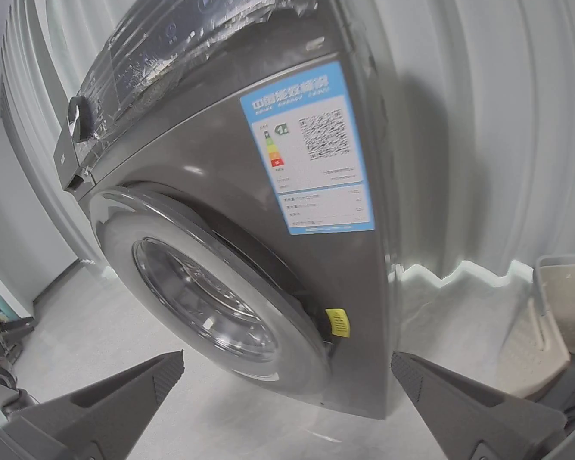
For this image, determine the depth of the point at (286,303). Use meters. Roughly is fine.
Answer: 0.18
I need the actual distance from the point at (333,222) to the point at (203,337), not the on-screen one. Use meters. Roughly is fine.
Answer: 0.45
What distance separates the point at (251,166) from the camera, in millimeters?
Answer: 161
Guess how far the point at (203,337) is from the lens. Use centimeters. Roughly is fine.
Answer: 46
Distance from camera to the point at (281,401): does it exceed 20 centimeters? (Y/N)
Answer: Y
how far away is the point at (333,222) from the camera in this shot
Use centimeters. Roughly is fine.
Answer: 16
